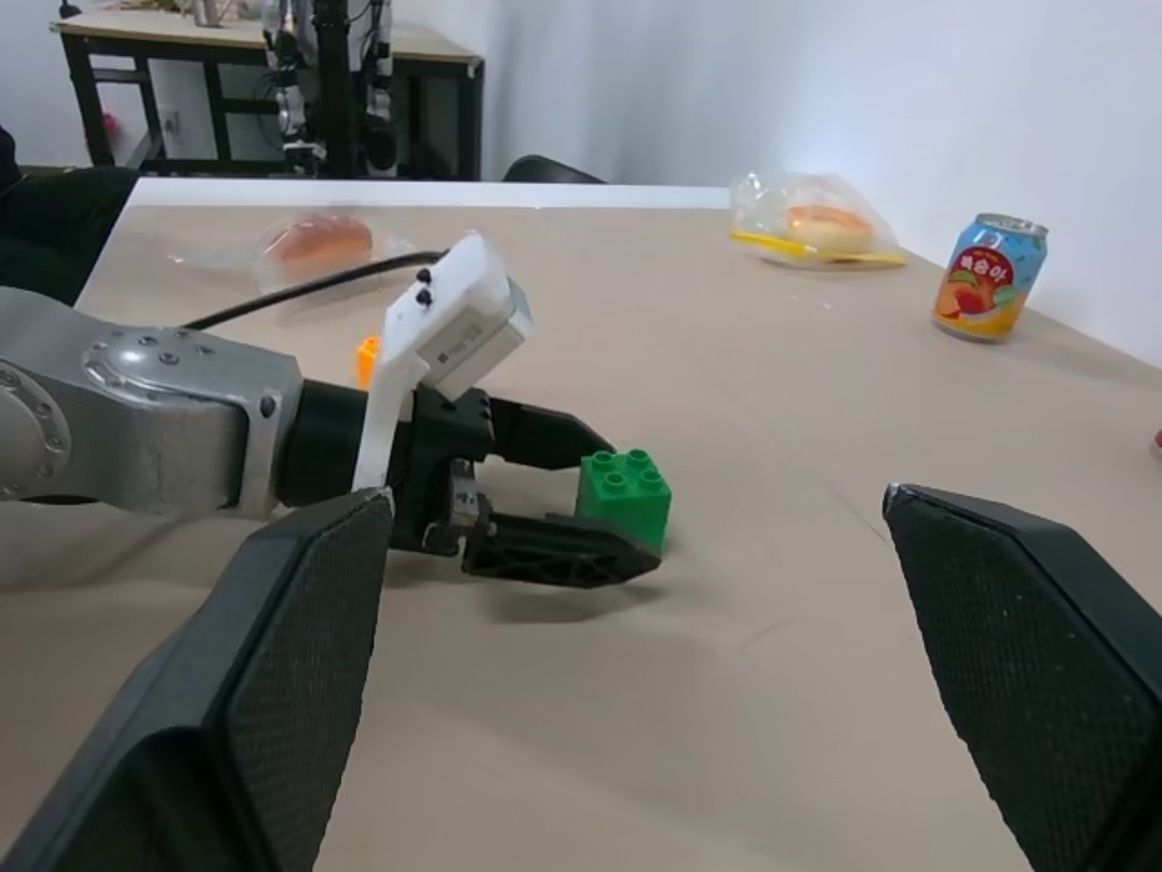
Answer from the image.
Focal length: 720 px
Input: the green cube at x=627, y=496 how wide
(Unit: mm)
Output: 37
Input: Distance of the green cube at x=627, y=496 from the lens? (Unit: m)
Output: 0.275
